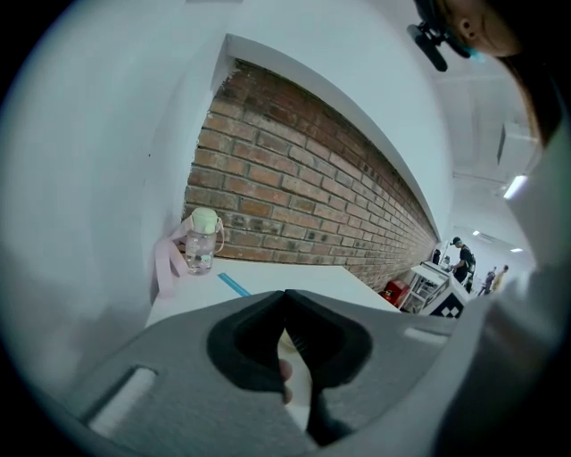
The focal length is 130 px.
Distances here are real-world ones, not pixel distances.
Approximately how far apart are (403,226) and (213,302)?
60.25 inches

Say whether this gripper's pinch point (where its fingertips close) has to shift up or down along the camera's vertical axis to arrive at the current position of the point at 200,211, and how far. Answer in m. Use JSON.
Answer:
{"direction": "up", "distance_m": 0.093}

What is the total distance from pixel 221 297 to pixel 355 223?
2.345 feet

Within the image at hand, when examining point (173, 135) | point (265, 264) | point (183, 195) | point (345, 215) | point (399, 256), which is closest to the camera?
point (173, 135)

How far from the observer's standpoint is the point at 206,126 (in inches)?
12.63

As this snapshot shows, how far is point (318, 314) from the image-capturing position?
6.8 centimetres

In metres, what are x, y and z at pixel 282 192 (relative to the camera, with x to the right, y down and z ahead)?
(-0.009, -0.130, 0.486)

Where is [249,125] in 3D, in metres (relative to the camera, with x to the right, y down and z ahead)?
(-0.115, -0.332, 0.369)

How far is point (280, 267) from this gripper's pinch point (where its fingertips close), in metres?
0.453

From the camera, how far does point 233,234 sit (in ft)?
1.510

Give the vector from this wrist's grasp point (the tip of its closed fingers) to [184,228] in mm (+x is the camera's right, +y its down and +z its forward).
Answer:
(-265, -52, 188)

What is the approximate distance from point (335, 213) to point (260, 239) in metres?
0.376

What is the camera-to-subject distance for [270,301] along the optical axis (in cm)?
8.8

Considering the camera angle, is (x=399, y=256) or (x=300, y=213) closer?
(x=300, y=213)

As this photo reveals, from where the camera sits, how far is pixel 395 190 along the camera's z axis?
80.9cm

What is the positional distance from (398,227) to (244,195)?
127.2cm

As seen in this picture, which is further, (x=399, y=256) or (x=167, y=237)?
(x=399, y=256)

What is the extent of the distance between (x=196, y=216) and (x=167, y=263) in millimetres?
132

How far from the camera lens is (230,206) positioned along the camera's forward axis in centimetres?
42.9

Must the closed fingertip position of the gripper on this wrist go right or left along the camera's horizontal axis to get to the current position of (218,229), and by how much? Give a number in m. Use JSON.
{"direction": "left", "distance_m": 0.193}

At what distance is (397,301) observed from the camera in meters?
1.180

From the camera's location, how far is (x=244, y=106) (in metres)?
0.341

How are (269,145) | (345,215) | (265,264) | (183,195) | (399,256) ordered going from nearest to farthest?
(183,195)
(269,145)
(265,264)
(345,215)
(399,256)

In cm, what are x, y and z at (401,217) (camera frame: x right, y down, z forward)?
(103.7, -9.0, 97.5)

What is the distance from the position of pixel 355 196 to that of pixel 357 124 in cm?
34.5

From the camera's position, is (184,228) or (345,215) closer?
(184,228)

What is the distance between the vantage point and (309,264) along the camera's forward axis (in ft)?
2.141
